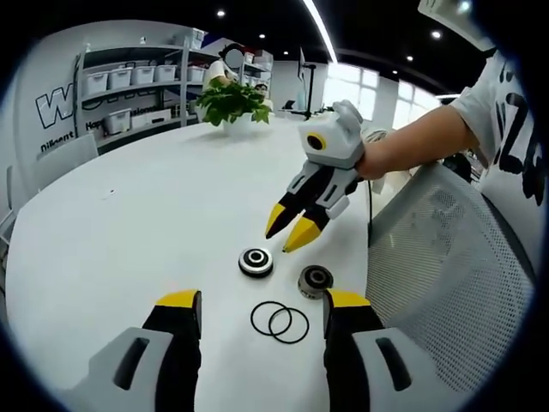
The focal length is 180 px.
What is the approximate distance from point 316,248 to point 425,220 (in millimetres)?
191

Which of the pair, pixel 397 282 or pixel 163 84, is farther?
pixel 163 84

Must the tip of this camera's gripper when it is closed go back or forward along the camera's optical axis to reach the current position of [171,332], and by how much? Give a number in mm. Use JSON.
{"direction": "back", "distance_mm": 57}

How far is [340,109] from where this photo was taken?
0.592ft

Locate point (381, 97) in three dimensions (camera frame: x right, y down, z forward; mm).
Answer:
(3065, -3080, 3614)

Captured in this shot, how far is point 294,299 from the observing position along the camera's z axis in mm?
193

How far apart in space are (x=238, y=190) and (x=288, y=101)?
1.947 meters

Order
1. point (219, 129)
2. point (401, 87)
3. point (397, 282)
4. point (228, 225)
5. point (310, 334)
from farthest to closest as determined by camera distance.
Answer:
point (401, 87) → point (219, 129) → point (228, 225) → point (397, 282) → point (310, 334)

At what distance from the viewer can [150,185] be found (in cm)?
38.5

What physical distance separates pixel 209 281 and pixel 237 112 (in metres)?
0.739

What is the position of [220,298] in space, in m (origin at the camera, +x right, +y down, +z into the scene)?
(-0.057, 0.103, 0.186)

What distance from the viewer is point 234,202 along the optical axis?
0.351 meters

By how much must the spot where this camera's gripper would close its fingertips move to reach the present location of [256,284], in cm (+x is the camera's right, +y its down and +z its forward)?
(-2.1, 3.3, 9.1)

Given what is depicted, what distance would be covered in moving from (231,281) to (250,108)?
2.518 ft

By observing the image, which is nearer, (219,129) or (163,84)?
(219,129)

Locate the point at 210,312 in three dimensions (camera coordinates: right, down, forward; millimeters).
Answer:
(-66, 114, 168)

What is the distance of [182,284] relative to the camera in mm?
192

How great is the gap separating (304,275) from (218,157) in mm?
490

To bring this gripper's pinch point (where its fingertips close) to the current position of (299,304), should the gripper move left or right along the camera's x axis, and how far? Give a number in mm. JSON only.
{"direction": "right", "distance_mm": 31}

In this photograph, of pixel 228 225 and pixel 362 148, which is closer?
pixel 362 148

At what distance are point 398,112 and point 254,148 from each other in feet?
17.184

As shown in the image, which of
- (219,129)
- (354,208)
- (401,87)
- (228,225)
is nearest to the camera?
(228,225)

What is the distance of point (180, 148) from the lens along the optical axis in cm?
64.7

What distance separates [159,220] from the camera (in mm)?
285

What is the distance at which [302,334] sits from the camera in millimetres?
157

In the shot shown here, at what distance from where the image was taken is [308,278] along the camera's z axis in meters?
0.198

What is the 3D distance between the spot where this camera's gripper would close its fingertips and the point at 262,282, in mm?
101
